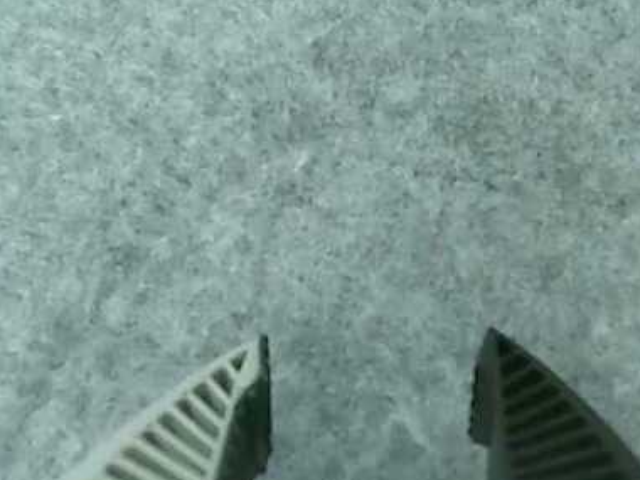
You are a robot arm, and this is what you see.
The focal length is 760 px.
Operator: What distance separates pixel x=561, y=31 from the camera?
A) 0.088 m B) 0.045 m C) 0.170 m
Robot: C)
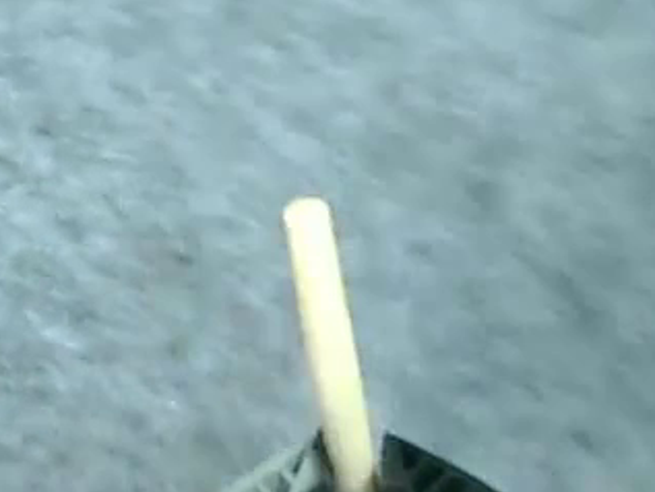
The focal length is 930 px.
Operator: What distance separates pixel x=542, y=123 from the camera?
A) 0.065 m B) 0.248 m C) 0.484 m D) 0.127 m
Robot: D)
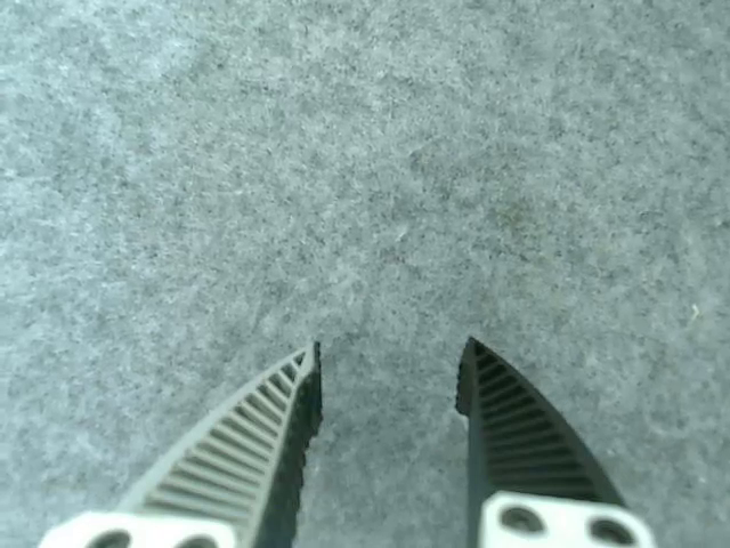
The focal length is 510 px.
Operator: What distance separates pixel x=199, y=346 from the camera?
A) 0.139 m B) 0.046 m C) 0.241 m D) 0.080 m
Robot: A)
